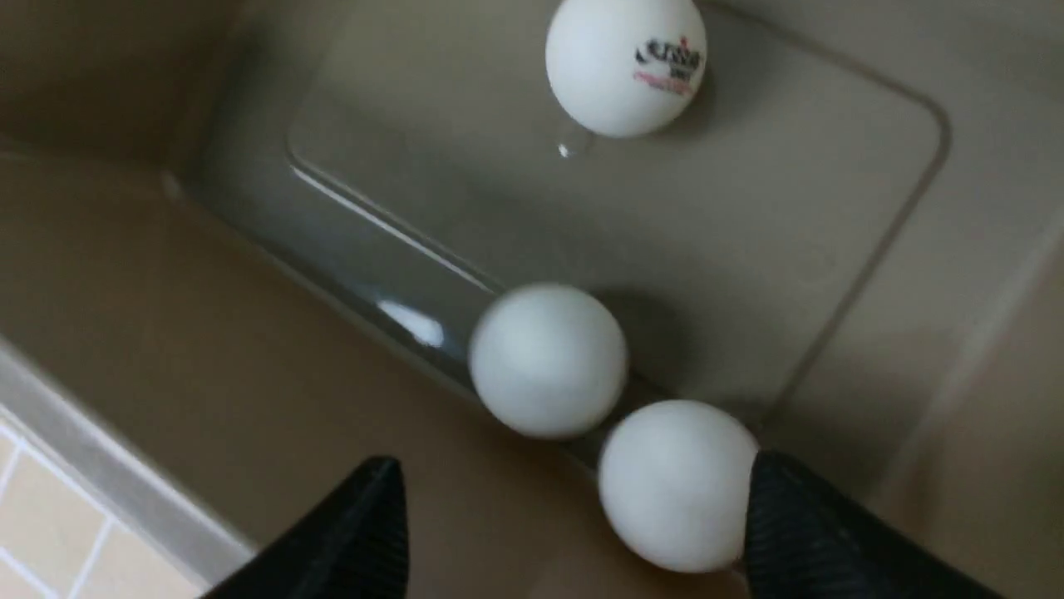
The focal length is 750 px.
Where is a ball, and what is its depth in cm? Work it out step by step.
Pixel: (549, 354)
Edges: (470, 361), (626, 361)
Apparent size = 626 − 470 = 156 px
Actual size ≈ 3.9 cm
Depth = focal length × actual size / apparent size = 750 × 3.9 / 156 = 18.8 cm
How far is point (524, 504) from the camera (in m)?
0.188
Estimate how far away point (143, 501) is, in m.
0.143
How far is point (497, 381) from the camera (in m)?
0.183
